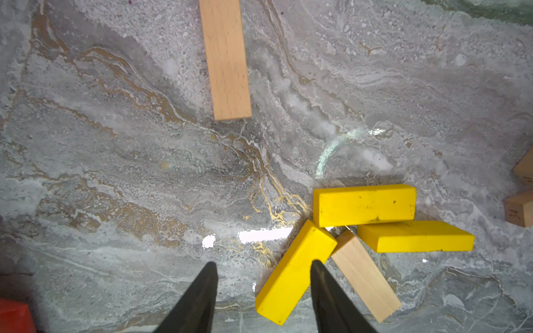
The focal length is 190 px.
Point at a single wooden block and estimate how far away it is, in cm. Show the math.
Pixel: (226, 57)
Edges: (207, 61), (245, 56)
Size in the image = sqrt((245 - 207)**2 + (61 - 56)**2) = 38 px
Physical size ~ 2.9 cm
Depth = focal length * physical size / size in the image = 190 * 2.9 / 38 = 14.5 cm
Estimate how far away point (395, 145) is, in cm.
17.6
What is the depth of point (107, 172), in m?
0.156
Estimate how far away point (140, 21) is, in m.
0.144
